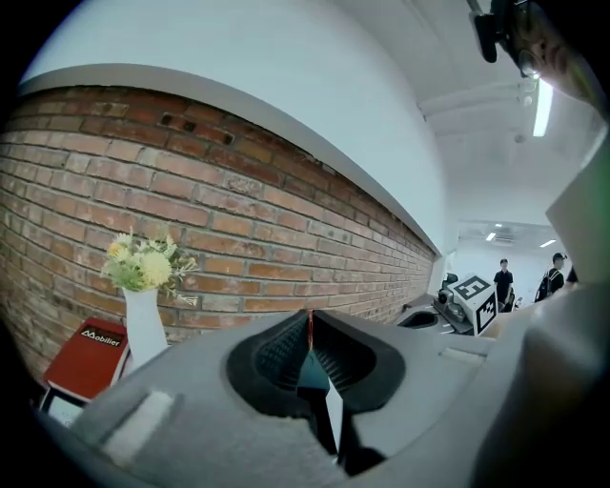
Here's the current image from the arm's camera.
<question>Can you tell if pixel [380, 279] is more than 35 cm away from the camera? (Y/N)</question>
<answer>Y.</answer>
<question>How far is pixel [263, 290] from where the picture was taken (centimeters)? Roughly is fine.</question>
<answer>44 cm.</answer>
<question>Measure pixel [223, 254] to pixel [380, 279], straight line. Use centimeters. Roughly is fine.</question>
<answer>90 cm.</answer>
